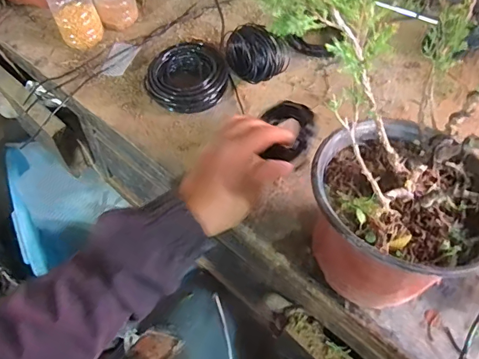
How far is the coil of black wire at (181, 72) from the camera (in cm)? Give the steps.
Endpoints: (144, 78), (229, 78)
Actual size: about 10.8 cm
Size in pixels = 229 - 144 = 85 px
Focal length: about 420 px
Depth = focal length * actual size / size in pixels = 420 * 10.8 / 85 = 53.4 cm
